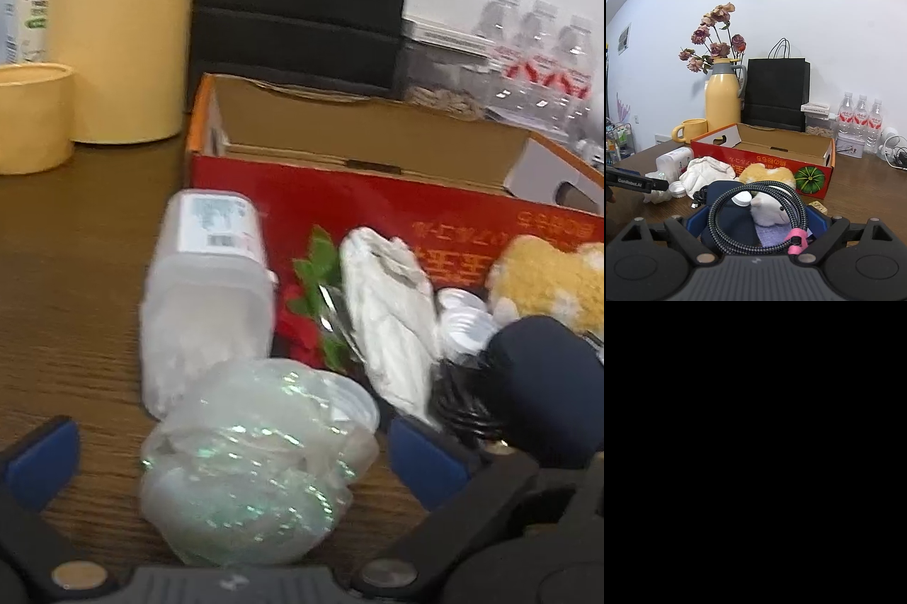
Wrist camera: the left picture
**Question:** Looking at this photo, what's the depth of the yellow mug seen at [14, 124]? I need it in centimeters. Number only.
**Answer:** 34.6

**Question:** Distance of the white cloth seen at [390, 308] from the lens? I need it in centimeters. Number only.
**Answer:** 21.7

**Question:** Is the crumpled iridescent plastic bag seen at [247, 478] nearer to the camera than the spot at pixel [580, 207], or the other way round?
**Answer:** crumpled iridescent plastic bag seen at [247, 478]

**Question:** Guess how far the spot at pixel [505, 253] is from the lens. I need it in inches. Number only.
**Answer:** 11.1

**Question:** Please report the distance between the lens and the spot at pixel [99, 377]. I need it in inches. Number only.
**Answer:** 8.3

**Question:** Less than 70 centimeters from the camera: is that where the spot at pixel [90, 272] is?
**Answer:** yes

